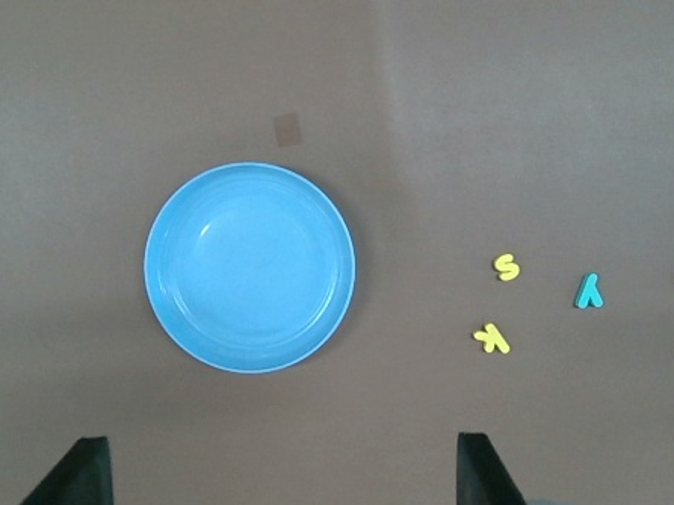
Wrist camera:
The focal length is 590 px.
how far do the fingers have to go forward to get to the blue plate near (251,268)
About 15.9 inches

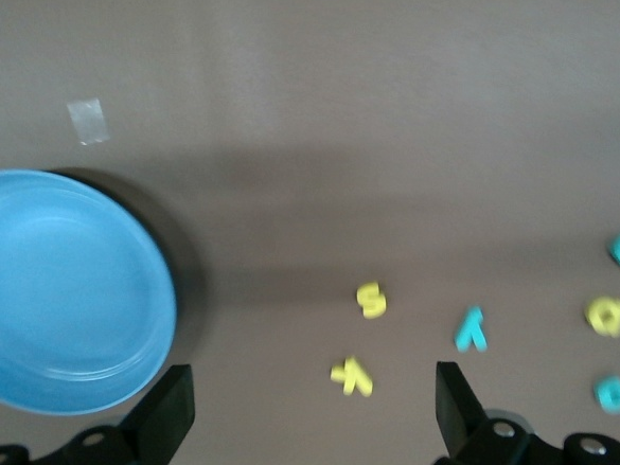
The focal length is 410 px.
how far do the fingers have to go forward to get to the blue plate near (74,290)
About 6.3 inches

